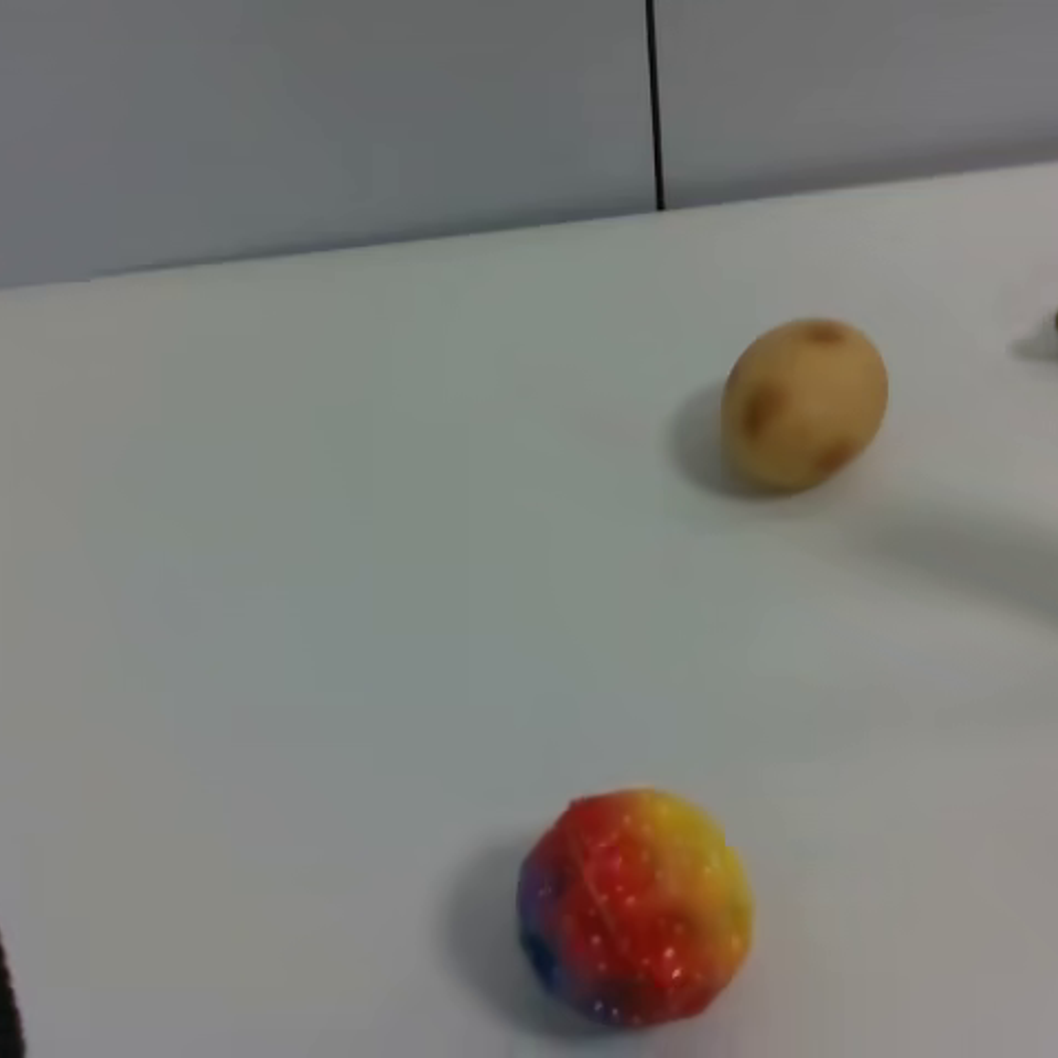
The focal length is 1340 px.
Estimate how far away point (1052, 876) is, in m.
0.416
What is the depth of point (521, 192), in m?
0.706
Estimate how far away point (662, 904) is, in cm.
38.3
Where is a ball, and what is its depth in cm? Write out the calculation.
Position in the image: (638, 904)
Edge pixels: (521, 922), (750, 894)
Span in the image = √((750 − 521)² + (922 − 894)²) = 231 px
Real span ≈ 6.8 cm
Depth = focal length × real span ÷ span in the image = 1340 × 6.8 ÷ 231 = 39.4 cm
